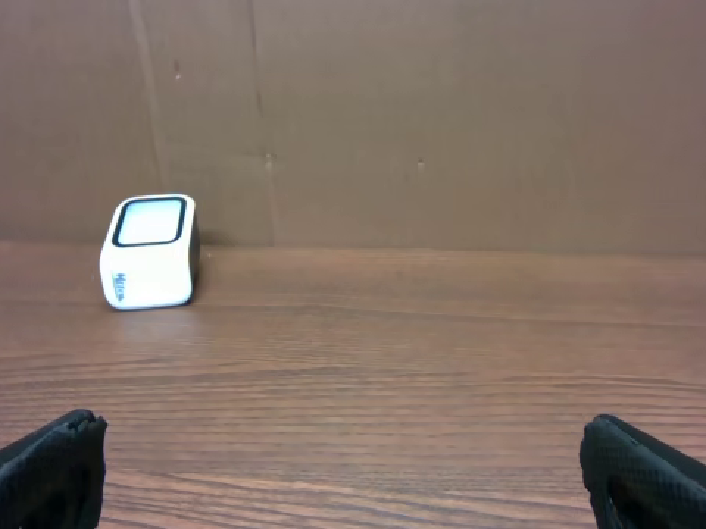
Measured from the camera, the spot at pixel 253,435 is 34.2 cm away.
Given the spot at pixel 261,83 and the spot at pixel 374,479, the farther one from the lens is the spot at pixel 261,83.
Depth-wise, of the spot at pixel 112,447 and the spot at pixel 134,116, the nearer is the spot at pixel 112,447.
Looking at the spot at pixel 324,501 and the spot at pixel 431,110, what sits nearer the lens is the spot at pixel 324,501.
